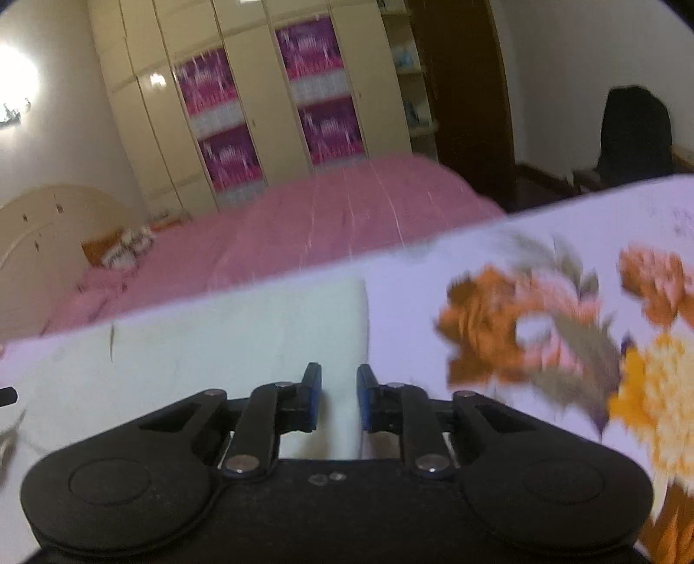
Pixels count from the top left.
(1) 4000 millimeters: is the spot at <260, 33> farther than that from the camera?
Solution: No
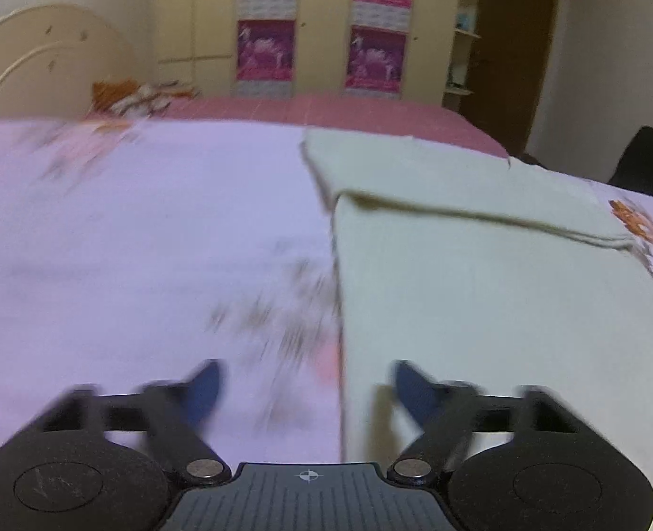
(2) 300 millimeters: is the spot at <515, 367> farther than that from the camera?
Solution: No
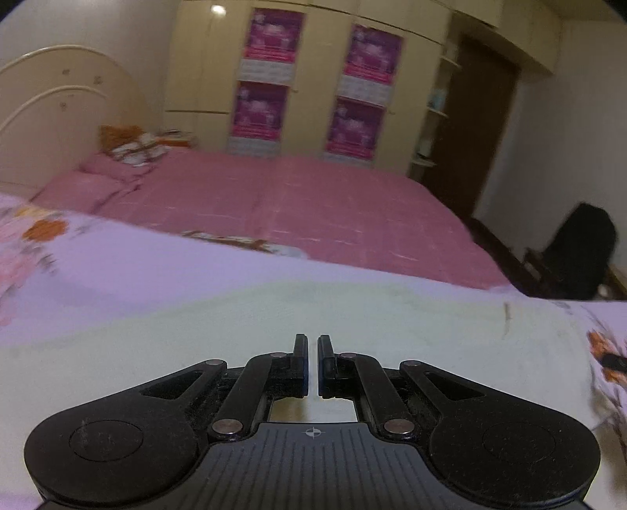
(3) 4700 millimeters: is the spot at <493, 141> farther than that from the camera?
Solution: No
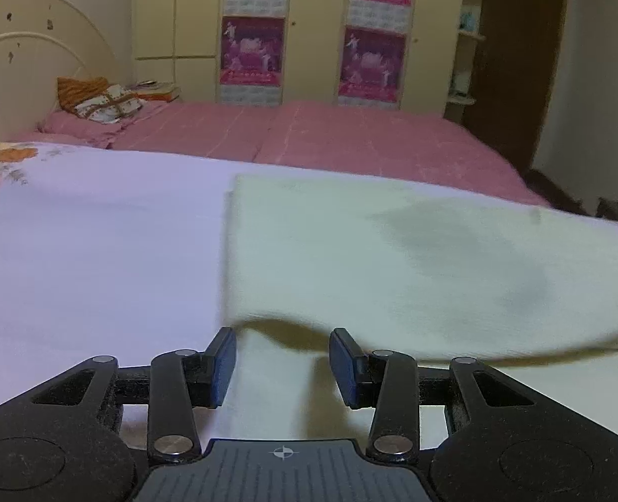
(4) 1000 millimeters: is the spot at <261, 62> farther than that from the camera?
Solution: Yes
